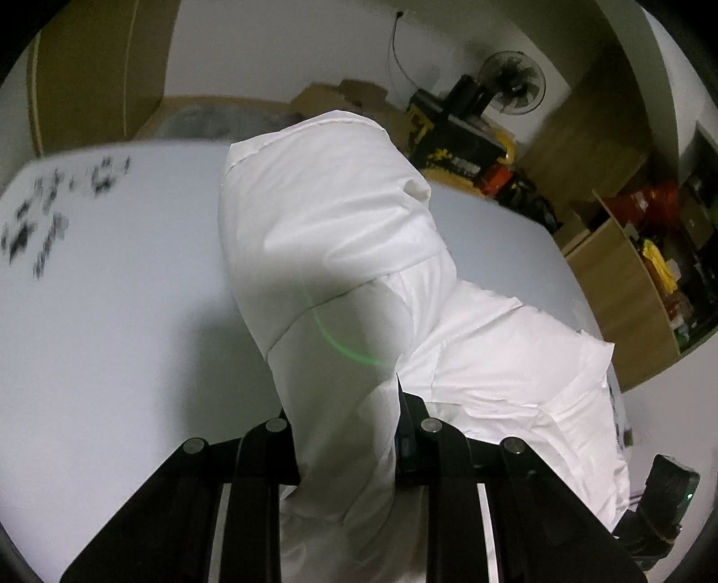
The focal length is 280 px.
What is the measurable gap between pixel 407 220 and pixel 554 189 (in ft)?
7.219

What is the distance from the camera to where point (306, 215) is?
0.336ft

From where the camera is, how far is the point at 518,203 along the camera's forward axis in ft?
5.240

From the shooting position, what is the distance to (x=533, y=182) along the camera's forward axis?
1.717m

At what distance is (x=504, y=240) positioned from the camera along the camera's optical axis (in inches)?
20.45

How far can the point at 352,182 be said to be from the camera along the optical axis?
10.8 centimetres

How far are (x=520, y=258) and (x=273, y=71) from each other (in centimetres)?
145.2

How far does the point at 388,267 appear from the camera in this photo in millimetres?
108

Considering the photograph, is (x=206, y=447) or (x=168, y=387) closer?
(x=206, y=447)

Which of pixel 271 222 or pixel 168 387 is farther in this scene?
pixel 168 387

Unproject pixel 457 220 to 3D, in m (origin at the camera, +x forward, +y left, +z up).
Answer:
(0.466, -0.188, 0.146)

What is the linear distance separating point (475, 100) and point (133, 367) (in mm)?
1641

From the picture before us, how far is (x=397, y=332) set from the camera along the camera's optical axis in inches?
4.05

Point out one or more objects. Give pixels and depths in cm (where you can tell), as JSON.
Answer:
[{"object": "wall fan", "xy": [516, 83]}, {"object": "large white puffer jacket", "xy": [332, 233], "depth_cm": 10.0}, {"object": "white table", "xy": [112, 314]}]

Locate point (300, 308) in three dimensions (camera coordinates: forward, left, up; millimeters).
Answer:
(96, 19, -3)

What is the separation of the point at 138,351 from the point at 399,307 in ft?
0.630

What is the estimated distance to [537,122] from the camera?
4.846ft

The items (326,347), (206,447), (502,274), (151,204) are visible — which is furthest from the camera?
(502,274)
